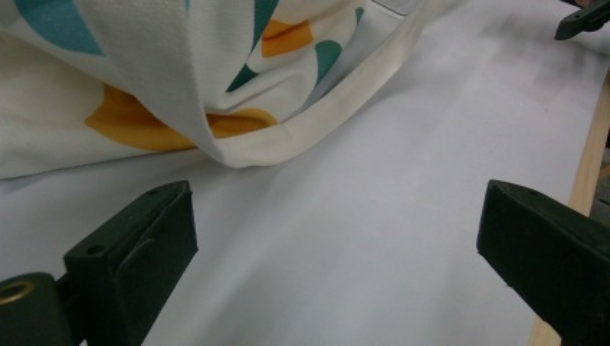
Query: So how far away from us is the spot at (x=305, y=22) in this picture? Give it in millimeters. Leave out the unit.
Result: 281
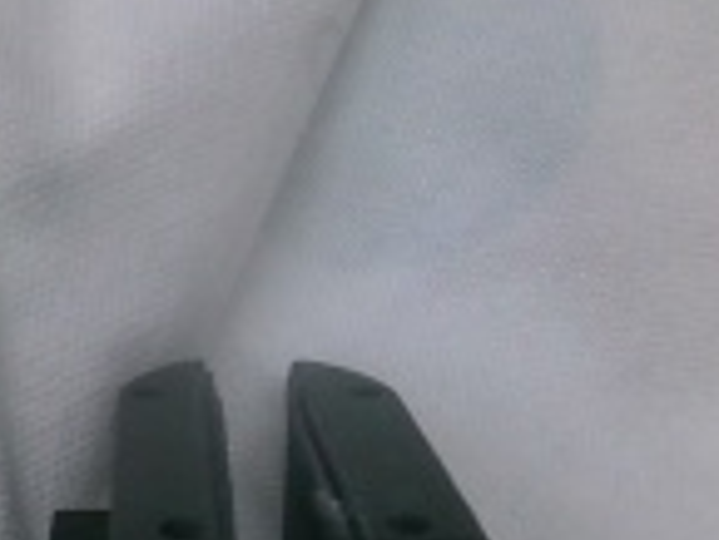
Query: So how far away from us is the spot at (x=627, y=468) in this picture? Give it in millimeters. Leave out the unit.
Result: 112
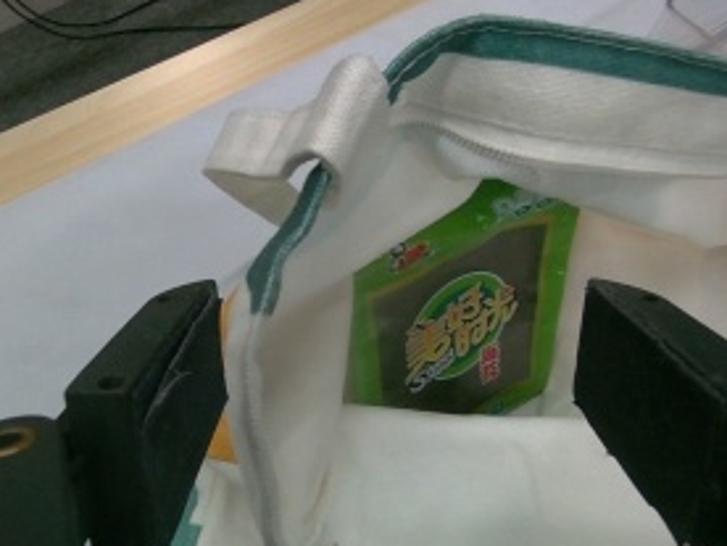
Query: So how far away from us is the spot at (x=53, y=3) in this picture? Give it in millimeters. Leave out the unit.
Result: 1317
